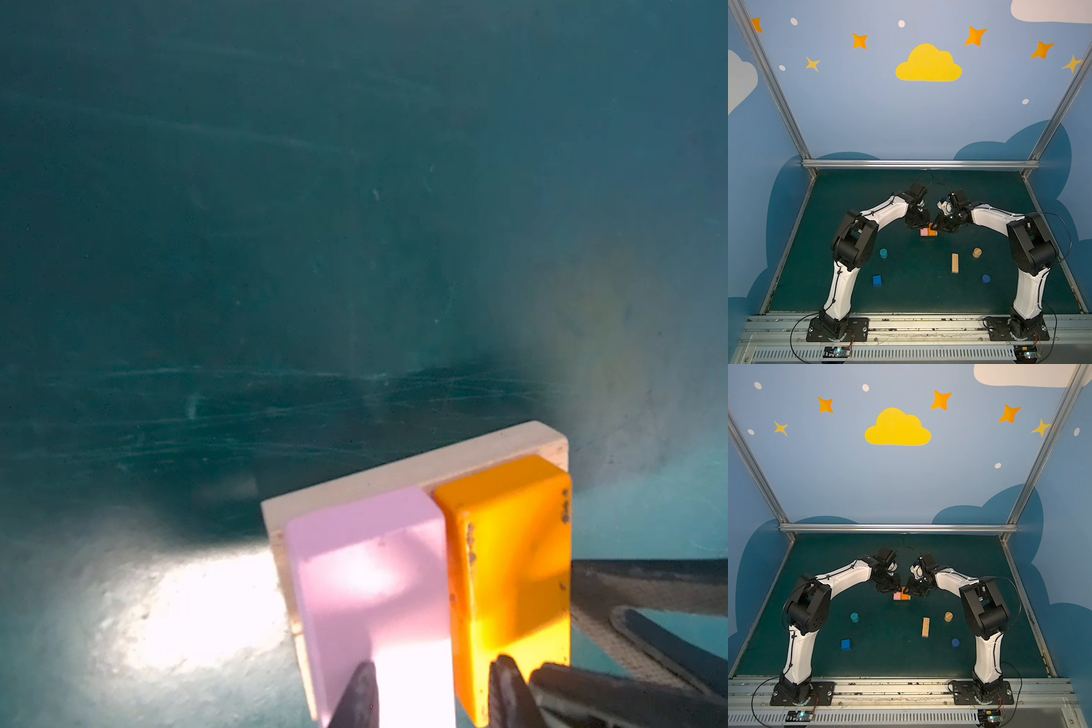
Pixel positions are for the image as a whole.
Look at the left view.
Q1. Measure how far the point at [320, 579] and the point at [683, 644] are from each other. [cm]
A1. 8.6

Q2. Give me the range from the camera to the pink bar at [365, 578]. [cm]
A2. 9.1

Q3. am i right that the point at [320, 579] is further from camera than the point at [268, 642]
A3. no

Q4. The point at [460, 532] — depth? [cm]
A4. 9.5

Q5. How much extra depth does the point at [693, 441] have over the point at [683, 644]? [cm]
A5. 5.3

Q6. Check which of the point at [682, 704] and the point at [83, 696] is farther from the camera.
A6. point at [83, 696]

